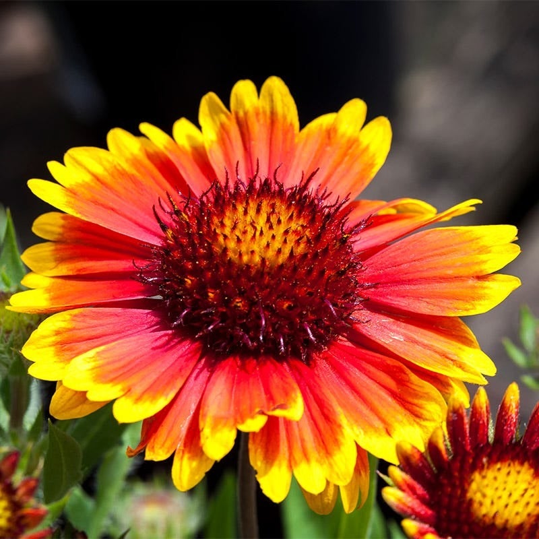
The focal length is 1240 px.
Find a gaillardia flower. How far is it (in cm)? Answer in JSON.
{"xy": [258, 295], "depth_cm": 18.6}
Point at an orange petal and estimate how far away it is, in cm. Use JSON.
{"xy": [444, 270], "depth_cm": 19.4}
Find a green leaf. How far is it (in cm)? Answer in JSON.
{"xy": [60, 464], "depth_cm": 18.0}
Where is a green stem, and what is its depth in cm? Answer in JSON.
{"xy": [17, 401], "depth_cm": 19.5}
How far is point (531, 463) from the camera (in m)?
0.171
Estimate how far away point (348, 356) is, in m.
0.187
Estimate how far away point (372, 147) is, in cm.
21.2
